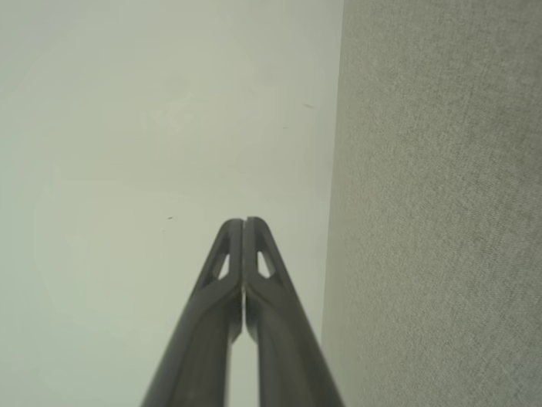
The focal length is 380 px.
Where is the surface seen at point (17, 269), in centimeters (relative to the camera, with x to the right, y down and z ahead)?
(-34.9, 9.1, 50.5)

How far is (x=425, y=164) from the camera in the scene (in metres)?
0.233

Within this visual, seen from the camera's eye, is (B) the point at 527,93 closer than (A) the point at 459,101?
Yes

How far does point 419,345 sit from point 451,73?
16.7 centimetres

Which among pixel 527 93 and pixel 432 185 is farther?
pixel 432 185

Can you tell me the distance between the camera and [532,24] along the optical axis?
5.91 inches

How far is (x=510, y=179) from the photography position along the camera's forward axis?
16.5cm

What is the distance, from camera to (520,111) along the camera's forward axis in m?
0.158

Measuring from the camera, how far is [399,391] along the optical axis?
28.0cm

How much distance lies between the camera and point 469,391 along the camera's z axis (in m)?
0.196

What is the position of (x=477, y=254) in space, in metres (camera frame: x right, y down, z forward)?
(0.102, 0.025, 0.188)

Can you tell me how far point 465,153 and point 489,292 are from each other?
69mm

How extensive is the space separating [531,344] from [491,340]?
0.025 m

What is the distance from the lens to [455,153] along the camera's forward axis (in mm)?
202

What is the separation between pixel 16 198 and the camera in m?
0.474

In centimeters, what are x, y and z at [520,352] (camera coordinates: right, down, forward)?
(10.9, 6.5, 16.3)

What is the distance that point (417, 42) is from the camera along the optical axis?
23.7 centimetres

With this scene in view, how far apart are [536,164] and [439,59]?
9.1cm

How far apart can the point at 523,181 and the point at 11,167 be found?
535 millimetres

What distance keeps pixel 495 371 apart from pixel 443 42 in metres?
0.170
